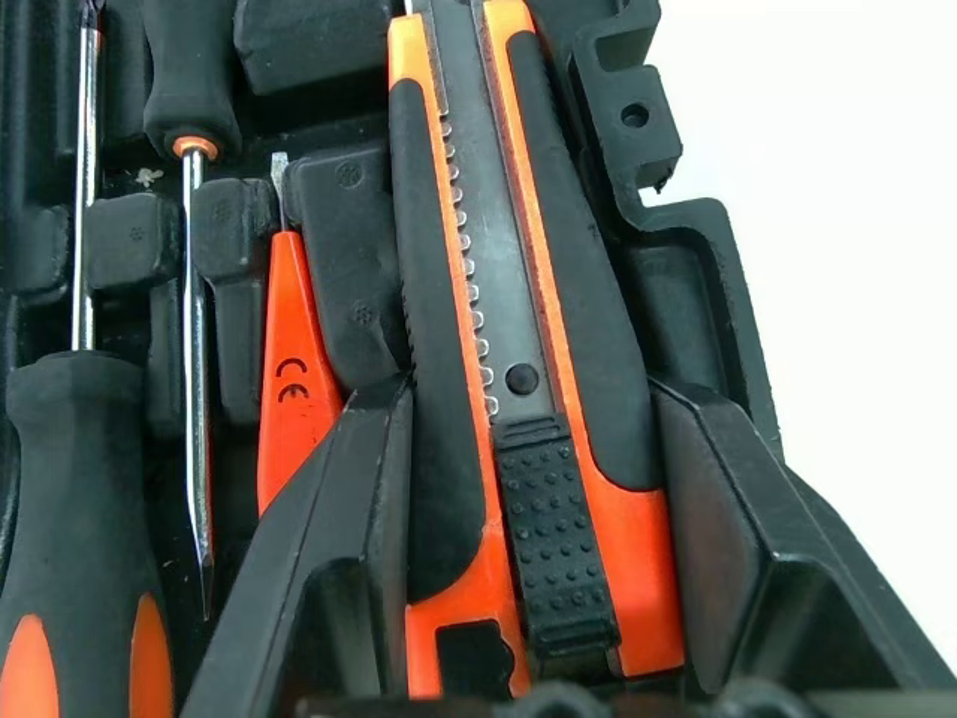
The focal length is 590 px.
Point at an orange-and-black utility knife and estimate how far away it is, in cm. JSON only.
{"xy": [540, 542], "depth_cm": 8.8}
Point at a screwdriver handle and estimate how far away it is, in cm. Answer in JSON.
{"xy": [187, 30], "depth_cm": 12.6}
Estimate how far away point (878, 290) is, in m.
0.122
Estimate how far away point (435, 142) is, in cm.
11.6
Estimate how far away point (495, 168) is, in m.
0.115
